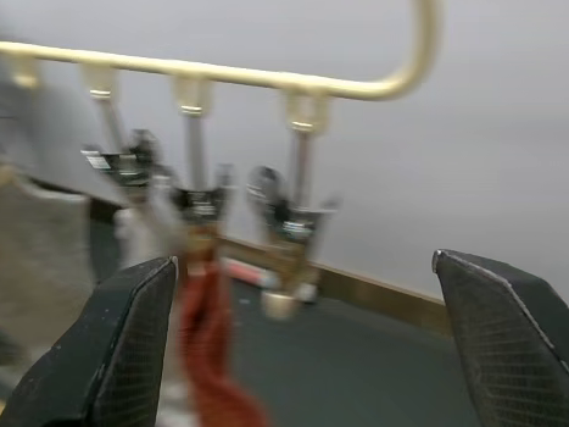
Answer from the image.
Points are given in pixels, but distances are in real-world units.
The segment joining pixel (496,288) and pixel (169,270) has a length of 6cm.
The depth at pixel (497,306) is 8cm.
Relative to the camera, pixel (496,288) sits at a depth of 8cm.
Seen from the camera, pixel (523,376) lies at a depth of 7cm.
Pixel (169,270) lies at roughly 10cm from the camera.
